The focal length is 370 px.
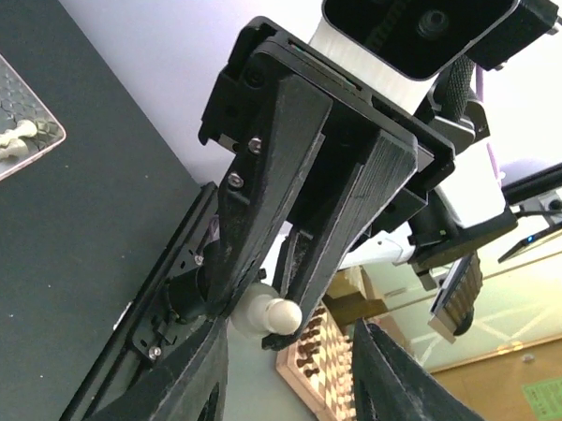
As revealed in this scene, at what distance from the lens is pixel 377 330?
3.24 inches

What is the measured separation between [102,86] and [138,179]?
0.160 metres

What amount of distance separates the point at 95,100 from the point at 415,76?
549mm

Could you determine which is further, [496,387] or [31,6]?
[496,387]

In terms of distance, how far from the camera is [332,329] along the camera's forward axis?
88.0 centimetres

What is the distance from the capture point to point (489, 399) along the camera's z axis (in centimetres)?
304.3

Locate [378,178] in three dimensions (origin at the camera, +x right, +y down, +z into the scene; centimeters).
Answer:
(3.3, -1.1, 12.2)

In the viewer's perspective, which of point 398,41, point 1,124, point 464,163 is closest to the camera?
point 398,41

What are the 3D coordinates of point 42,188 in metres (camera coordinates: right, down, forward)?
(-0.264, -0.024, 0.410)

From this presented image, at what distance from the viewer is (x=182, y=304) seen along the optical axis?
18.92 inches

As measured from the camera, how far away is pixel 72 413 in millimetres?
340

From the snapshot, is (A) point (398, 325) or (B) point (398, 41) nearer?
(B) point (398, 41)

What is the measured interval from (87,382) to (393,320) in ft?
10.720

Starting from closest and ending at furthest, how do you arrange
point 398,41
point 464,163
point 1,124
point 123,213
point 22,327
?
point 398,41
point 464,163
point 22,327
point 1,124
point 123,213

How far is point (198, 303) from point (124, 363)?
107mm

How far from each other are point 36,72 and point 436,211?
0.532 meters

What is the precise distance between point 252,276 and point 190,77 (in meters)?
0.625

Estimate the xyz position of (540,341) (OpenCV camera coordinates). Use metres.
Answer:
(2.358, 1.185, 3.230)

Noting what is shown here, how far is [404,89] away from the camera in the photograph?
0.143 metres

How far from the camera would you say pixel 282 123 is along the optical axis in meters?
0.114

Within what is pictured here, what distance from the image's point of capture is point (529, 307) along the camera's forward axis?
3076 mm

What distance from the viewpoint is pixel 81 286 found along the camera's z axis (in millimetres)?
402
